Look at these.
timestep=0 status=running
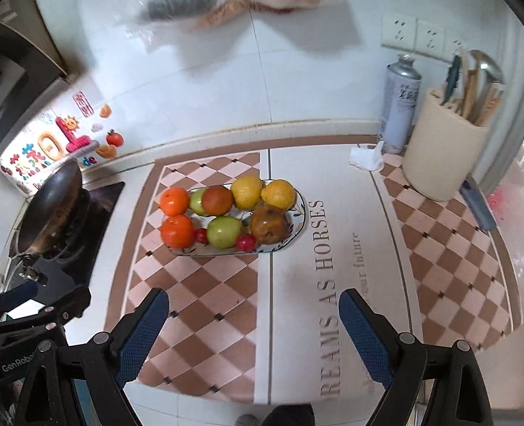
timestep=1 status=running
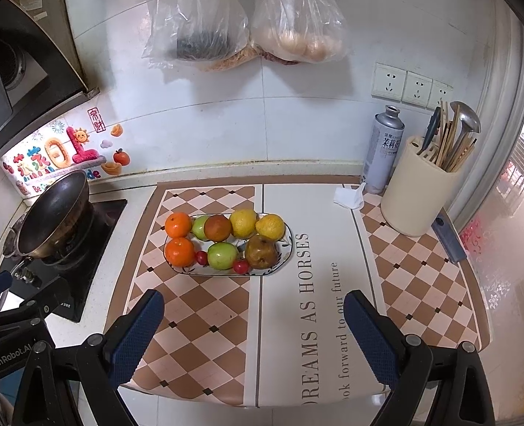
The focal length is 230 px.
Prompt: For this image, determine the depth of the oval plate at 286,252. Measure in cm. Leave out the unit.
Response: 44.8

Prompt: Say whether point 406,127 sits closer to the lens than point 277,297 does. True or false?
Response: false

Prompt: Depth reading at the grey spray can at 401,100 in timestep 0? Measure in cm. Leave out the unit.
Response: 36.7

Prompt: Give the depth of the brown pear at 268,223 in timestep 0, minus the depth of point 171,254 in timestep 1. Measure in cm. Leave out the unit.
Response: -7.7

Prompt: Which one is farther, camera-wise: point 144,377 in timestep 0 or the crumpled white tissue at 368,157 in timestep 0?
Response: crumpled white tissue at 368,157 in timestep 0

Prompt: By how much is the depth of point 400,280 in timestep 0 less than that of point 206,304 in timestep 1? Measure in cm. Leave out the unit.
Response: 8.7

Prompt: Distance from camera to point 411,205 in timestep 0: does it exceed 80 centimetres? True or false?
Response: false

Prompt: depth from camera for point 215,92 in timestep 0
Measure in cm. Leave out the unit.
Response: 46.2

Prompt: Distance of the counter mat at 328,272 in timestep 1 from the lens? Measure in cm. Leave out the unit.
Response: 43.5

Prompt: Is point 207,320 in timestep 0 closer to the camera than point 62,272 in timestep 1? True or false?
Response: true

